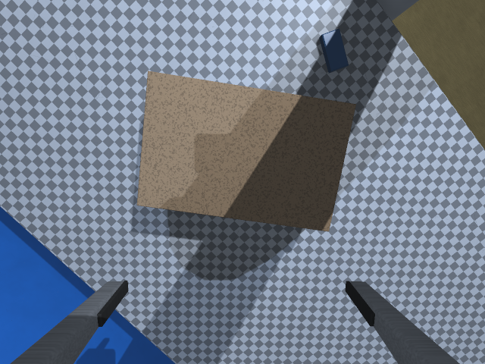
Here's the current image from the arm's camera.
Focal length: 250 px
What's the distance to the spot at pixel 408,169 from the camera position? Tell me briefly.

I'd estimate 37.8 cm.

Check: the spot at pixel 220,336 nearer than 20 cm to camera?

nope

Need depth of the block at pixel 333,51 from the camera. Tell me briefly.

The camera is 33.6 cm from the block at pixel 333,51.

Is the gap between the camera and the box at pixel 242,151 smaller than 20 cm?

nope

